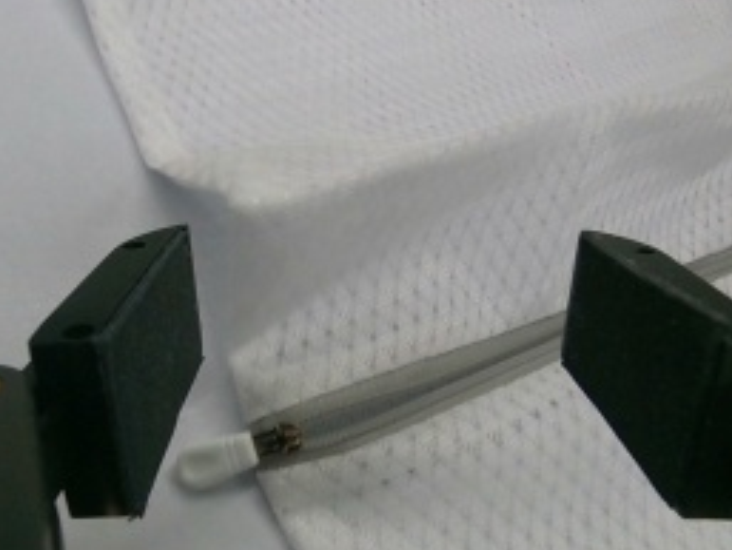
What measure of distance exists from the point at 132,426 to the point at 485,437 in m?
0.119

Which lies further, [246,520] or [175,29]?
[175,29]

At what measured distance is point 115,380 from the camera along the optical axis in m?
0.074

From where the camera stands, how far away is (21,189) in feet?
0.552

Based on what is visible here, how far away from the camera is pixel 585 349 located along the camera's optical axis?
0.109 m

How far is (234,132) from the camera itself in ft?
0.669

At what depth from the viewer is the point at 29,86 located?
0.188m

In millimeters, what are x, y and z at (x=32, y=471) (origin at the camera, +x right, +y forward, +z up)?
(-33, 59, -19)

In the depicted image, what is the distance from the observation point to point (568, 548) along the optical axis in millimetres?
168

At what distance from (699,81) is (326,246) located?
214 millimetres

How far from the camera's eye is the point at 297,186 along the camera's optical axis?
20.0cm

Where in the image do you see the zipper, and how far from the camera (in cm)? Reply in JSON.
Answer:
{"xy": [479, 366], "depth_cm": 18.7}

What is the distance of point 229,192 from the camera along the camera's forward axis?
0.191 m

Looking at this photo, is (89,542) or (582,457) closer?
(89,542)

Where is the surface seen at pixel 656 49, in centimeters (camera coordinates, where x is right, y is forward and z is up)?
(14.3, 31.2, 11.1)

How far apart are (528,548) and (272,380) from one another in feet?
0.268

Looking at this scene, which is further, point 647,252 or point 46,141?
point 46,141

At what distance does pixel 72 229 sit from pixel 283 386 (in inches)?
2.85
